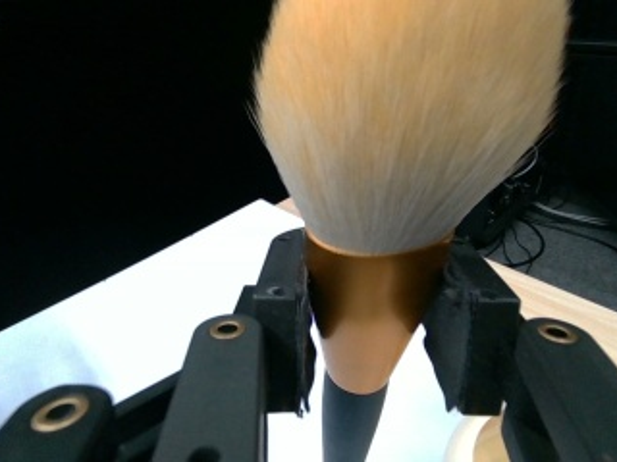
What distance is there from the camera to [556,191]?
5.329ft

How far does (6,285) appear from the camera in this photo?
97.5 cm

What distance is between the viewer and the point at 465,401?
0.078 meters

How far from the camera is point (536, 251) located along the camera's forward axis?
4.825 feet

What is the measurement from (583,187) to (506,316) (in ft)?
5.576

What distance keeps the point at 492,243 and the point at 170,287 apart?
4.302 ft

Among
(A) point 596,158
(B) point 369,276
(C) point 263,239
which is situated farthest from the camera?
(A) point 596,158

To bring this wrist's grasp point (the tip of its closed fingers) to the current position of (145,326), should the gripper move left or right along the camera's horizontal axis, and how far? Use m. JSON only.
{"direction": "left", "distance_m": 0.188}

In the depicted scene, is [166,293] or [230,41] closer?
[166,293]

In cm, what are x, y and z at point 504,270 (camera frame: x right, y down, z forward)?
(22.6, 4.6, 47.5)

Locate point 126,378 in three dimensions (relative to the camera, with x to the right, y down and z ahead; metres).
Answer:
(-0.172, 0.139, 0.402)

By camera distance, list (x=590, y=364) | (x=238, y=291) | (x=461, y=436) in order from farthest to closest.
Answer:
(x=238, y=291) → (x=461, y=436) → (x=590, y=364)

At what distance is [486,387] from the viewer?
7.6 centimetres

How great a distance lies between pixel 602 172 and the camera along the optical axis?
135.4cm

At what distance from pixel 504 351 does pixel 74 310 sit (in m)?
0.523

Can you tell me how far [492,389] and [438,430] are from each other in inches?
10.82

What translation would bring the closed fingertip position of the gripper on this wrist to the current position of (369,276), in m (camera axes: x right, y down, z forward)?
(-0.002, 0.002, -0.031)

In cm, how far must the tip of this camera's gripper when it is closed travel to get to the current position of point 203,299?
39.8

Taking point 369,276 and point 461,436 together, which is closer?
point 369,276

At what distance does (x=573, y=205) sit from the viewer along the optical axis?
61.37 inches

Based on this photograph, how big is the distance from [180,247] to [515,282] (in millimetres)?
421

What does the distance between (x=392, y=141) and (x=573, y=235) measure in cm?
175.2

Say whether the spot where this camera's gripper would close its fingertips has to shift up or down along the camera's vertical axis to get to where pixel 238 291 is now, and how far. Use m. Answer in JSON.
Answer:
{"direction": "down", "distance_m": 0.063}

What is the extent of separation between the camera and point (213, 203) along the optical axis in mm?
1139

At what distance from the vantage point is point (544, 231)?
1564mm

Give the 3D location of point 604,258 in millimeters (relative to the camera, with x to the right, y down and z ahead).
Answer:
(1021, 96, 1397)

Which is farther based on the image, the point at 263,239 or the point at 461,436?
the point at 263,239
